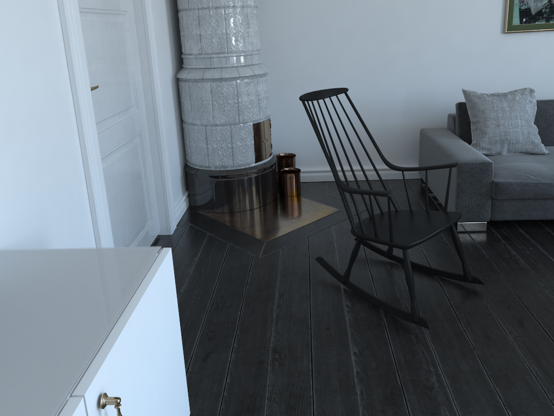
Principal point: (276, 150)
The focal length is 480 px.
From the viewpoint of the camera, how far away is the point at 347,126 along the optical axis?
13.6 ft

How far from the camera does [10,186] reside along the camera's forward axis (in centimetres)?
157

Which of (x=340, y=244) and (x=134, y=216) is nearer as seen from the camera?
(x=134, y=216)

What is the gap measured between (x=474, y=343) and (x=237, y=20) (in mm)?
2484

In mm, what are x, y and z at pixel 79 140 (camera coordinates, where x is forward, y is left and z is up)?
(2064, 854, 48)

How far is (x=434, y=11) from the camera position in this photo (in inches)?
152

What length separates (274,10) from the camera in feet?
12.9

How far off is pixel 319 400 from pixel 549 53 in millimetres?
3417

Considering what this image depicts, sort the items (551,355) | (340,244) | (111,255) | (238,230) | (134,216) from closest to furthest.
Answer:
(551,355) → (134,216) → (340,244) → (238,230) → (111,255)

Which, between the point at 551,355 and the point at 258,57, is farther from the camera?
the point at 258,57

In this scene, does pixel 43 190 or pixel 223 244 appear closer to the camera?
pixel 43 190

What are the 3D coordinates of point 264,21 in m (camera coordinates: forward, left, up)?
(3.95, 0.10, 1.07)

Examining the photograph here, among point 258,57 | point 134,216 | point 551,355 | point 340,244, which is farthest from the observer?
point 258,57

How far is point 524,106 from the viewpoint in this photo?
344 cm

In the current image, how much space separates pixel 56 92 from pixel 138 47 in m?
1.17

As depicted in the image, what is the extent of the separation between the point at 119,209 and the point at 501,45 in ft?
10.6

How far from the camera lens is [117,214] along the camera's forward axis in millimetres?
2574

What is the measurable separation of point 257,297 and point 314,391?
28.4 inches

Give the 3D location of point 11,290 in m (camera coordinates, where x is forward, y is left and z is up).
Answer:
(9.02, 5.02, -2.64)

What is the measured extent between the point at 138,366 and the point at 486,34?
3713 mm

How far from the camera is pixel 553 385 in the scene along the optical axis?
1.80 m

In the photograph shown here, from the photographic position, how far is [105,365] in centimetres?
97

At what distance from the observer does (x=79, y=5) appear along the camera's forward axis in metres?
2.22
